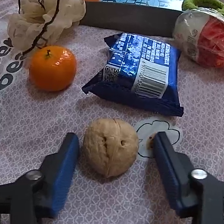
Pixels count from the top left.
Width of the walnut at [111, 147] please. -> 31 mm.
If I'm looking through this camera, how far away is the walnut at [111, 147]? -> 98 mm.
